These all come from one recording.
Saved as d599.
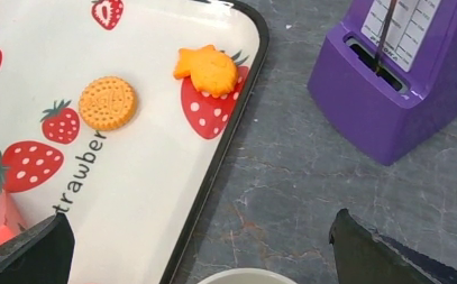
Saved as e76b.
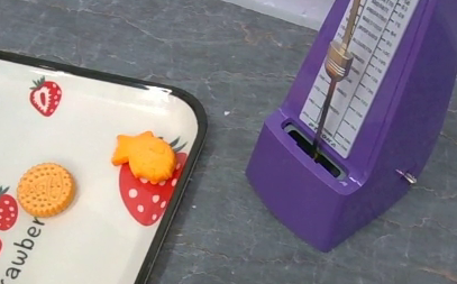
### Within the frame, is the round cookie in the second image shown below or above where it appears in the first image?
below

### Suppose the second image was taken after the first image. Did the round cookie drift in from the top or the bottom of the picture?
the top

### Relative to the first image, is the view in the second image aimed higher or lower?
higher

